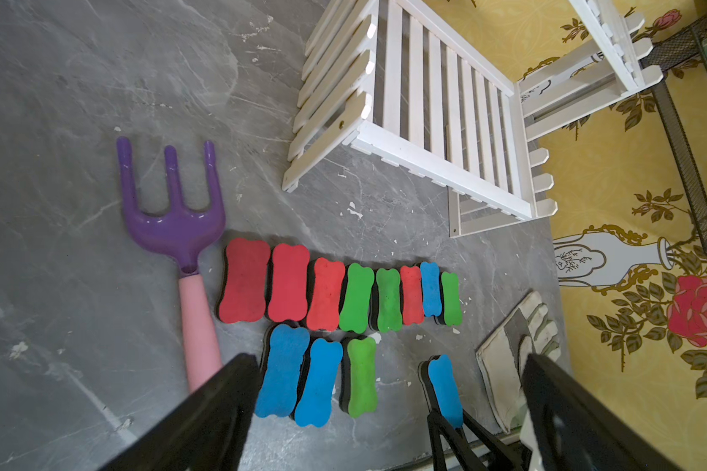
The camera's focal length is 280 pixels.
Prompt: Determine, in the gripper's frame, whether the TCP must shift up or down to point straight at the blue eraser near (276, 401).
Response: Down.

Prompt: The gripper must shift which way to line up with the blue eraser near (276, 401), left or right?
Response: Left.

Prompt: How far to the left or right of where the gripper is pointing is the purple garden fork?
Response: Left by 185 mm.

